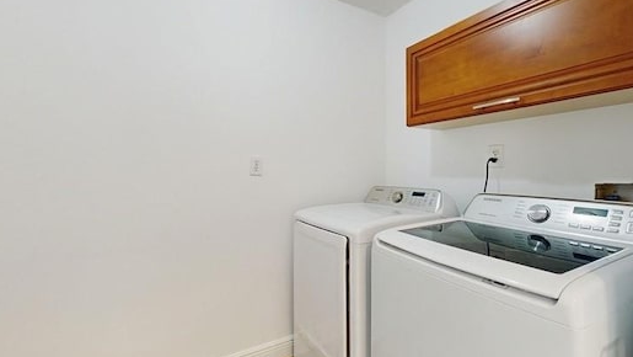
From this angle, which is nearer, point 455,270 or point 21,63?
point 455,270

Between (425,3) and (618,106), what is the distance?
1236 mm

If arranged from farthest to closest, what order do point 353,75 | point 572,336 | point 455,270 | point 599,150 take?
point 353,75 > point 599,150 > point 455,270 > point 572,336

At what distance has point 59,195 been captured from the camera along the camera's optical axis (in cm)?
130

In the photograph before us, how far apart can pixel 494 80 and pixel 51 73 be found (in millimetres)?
1845

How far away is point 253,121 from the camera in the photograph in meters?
1.69

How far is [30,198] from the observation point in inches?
49.5

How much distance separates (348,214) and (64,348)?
136 centimetres

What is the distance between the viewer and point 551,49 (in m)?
1.01

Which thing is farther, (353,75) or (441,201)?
(353,75)

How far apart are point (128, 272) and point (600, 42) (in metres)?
2.05

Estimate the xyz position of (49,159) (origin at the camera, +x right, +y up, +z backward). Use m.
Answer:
(-1.10, 0.08, -1.28)

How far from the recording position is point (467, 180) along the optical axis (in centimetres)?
166

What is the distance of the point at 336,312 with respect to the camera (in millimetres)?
1290

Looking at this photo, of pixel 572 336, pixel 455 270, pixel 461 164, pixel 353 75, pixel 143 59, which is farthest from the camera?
pixel 353 75

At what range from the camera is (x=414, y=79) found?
156 centimetres

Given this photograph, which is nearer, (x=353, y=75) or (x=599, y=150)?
(x=599, y=150)

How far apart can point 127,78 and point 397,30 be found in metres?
1.73

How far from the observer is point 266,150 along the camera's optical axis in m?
1.73

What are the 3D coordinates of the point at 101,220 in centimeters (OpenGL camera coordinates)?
(-95, -19, -137)

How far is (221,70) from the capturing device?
5.26 ft

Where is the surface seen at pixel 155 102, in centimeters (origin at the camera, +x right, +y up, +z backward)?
(-77, 37, -146)

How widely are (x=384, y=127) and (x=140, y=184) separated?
1591mm
